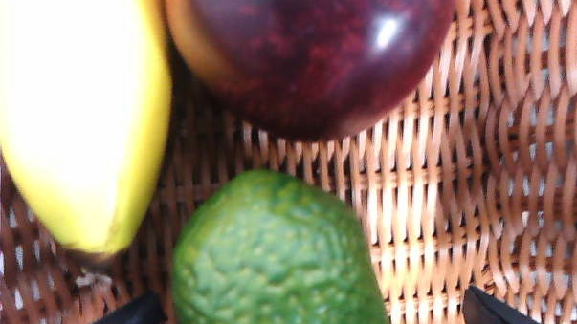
<question>What depth direction, closer to the camera or farther from it, takes the dark maroon fruit at (309,52) to the brown wicker basket at (481,183)?</question>
<answer>farther</answer>
<question>In the picture, does the path from the brown wicker basket at (481,183) to the avocado go down or up?</question>
<answer>down</answer>
<question>The avocado is the destination. Which way should the brown wicker basket at (481,183) be pushed: left or right?</question>
<answer>left</answer>
<question>Reply with right or left: which side of the brown wicker basket at (481,183) is the dark maroon fruit at (309,52) on in the image?</question>
<answer>left</answer>
<question>In camera depth, does carrying the avocado to the brown wicker basket at (481,183) take it farther from the lens or closer to the lens?</question>
<answer>farther</answer>
<question>Toward the avocado in the image: is the dark maroon fruit at (309,52) moved up or down?</question>
<answer>down</answer>
